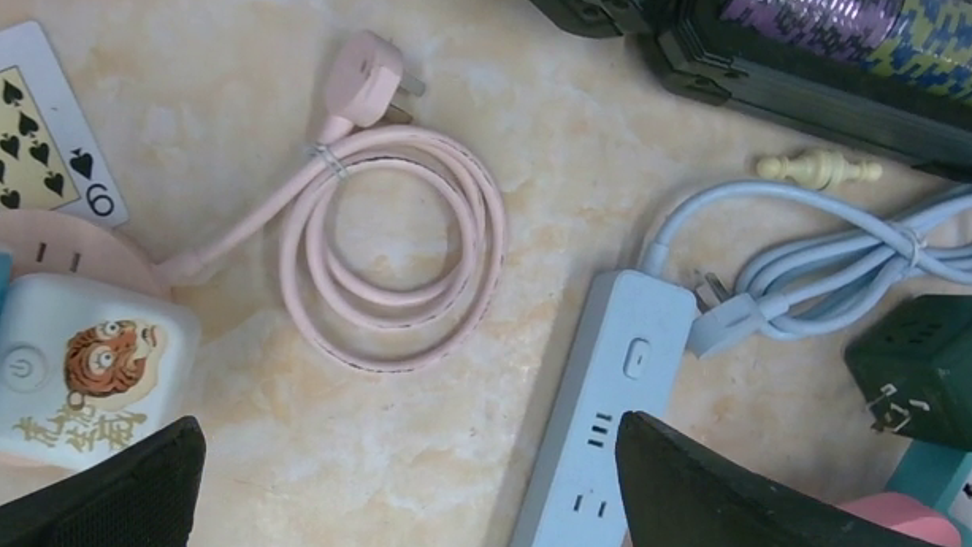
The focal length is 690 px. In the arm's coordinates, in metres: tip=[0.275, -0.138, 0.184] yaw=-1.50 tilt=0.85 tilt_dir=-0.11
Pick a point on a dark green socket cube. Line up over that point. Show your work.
Dark green socket cube: at (950, 365)
Where the gripper would land: (339, 369)
Error right in the image: about 0.276 m
Error up in the image: about 0.001 m
Image right, in the arm's axes = (cos(yaw), sin(yaw)) = (cos(-1.50), sin(-1.50)) = (0.071, -0.997)
Image up, in the arm's axes = (-sin(yaw), cos(yaw)) = (0.997, 0.071)
Move = error right * image right + error up * image up = 0.276 * (0.071, -0.997) + 0.001 * (0.997, 0.071) = (0.021, -0.275) m
Target = tip + move = (0.275, -0.138) + (0.021, -0.275) = (0.296, -0.413) m
Length of the move = sqrt(0.021^2 + (-0.275)^2) = 0.276 m
Lined up to begin with (within 0.02 m)? 0.276 >= 0.02, so no
